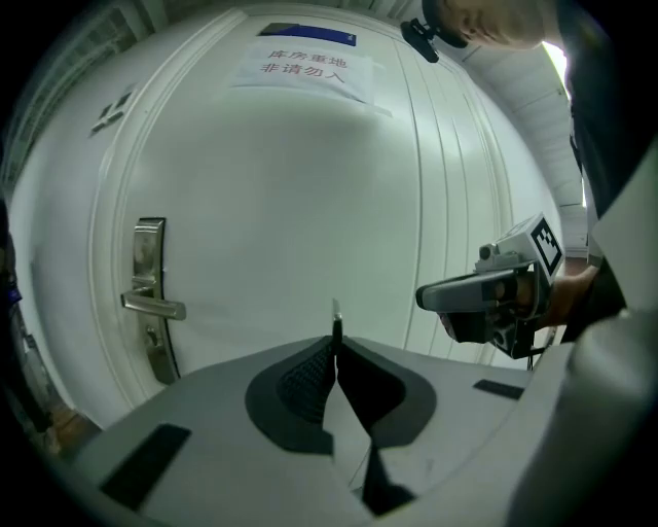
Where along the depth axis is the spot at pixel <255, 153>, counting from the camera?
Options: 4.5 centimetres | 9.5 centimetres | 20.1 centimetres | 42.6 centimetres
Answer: 20.1 centimetres
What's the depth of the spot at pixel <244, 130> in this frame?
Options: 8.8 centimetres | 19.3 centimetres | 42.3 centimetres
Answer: 19.3 centimetres
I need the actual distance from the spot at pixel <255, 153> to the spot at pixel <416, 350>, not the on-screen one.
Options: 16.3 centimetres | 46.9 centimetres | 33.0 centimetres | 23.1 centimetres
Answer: 46.9 centimetres
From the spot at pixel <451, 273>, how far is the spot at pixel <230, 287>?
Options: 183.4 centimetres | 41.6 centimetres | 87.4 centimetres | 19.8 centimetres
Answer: 41.6 centimetres
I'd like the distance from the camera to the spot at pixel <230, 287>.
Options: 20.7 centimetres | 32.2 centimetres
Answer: 20.7 centimetres
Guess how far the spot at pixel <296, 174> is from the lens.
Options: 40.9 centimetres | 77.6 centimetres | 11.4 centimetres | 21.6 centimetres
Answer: 21.6 centimetres
